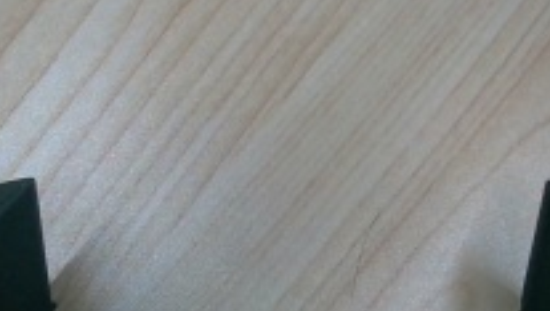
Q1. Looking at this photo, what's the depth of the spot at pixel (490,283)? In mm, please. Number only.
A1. 105

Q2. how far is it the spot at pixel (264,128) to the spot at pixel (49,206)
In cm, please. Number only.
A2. 4.5

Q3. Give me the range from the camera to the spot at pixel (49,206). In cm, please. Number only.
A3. 10.7

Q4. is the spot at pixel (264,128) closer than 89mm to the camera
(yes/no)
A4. No

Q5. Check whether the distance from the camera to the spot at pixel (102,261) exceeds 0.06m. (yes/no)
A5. Yes

